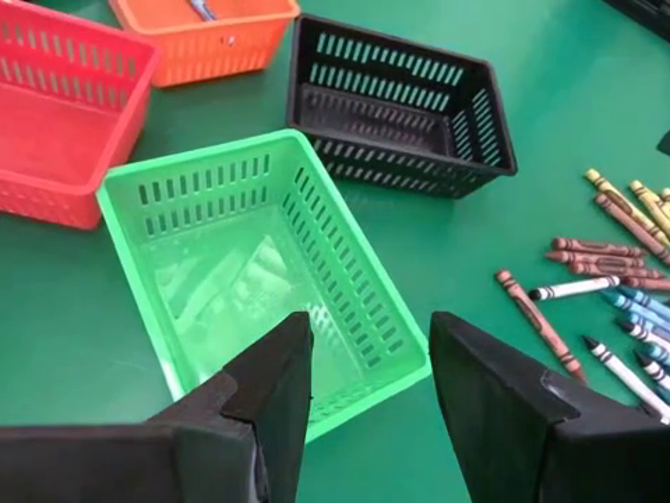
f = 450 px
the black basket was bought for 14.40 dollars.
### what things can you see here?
plastic baskets, crayons, black gripper fingers

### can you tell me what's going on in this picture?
a black gripper is over a green surface with red, orange, black and green plastic baskets and a bunch of loose crayons off to the right.

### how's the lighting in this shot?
bright, with some glare

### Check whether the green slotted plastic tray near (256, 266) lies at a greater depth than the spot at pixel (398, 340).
Yes

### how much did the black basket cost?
14.40 dollars

